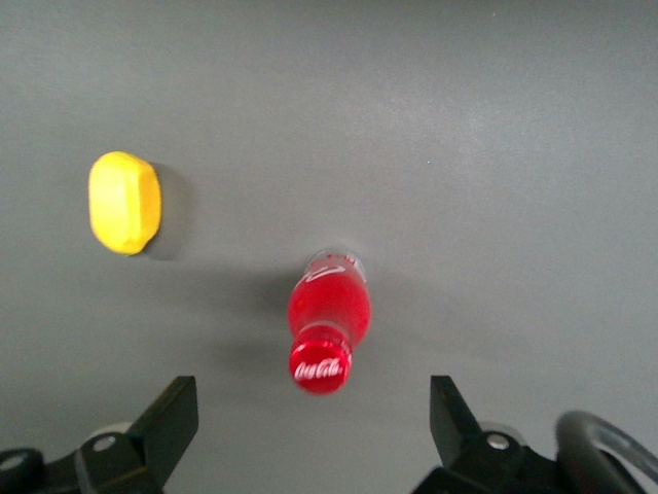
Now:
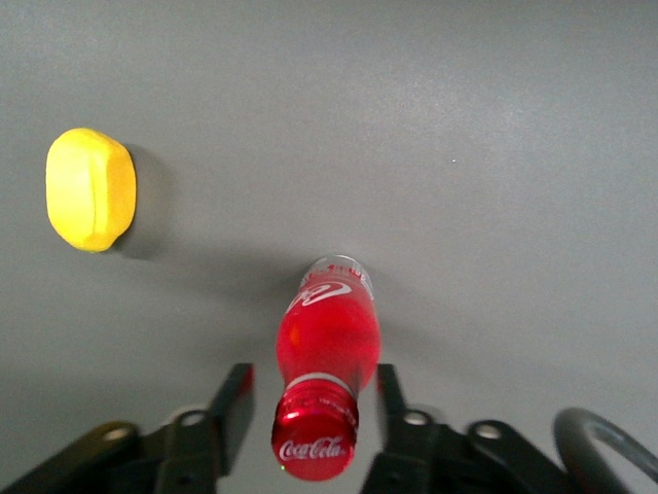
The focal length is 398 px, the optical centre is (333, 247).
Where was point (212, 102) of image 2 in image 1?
[222, 124]
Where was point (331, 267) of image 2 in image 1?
[329, 256]
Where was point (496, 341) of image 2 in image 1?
[475, 315]
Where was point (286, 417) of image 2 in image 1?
[298, 349]
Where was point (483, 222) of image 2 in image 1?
[457, 213]
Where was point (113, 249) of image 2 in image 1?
[144, 252]
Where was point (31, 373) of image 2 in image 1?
[75, 364]
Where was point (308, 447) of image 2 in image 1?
[316, 366]
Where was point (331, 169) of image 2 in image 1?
[325, 175]
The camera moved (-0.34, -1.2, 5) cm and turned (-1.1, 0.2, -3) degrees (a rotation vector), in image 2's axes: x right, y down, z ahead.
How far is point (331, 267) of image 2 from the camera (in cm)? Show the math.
Same point in image 1: (329, 256)
Lens distortion: small
With the camera's turn undone = (329, 256) rotated by (1.1, -0.2, 3) degrees = (327, 248)
Shift in y = 248 - 267 = -19 px
Pixels from centre = 248 - 247 = 1 px
Depth = (focal length × move down - pixels from centre × move ahead) / shift = (398 × (-1.2) - 1 × 5) / (-19) = (-477.6 - 5) / (-19) = -482.6 / (-19) = 25.4 cm
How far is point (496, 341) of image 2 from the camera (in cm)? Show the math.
Same point in image 1: (475, 315)
Lens distortion: small
With the camera's turn undone = (475, 315) rotated by (1.1, -0.2, 3) degrees = (469, 314)
Shift in x = 469 - 496 = -27 px
Pixels from centre = 469 - 333 = 136 px
Depth = (focal length × move right - pixels from centre × move ahead) / shift = (398 × (-0.34) - 136 × 5) / (-27) = (-135.32 - 680) / (-27) = -815.32 / (-27) = 30.2 cm
